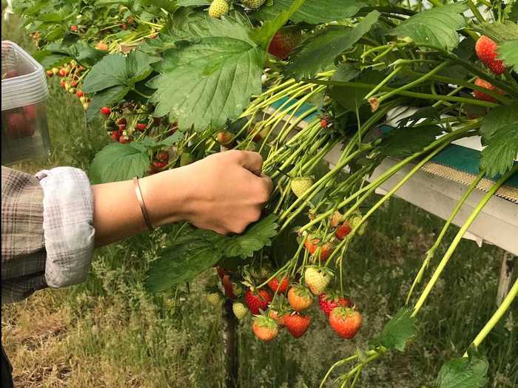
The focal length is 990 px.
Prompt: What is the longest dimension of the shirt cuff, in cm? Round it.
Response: 13 centimetres

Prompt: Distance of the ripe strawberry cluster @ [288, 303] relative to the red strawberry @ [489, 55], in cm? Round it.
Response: 35 centimetres

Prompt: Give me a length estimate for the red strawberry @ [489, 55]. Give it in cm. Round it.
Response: 4 centimetres

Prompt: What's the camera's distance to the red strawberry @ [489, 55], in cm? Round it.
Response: 103 centimetres

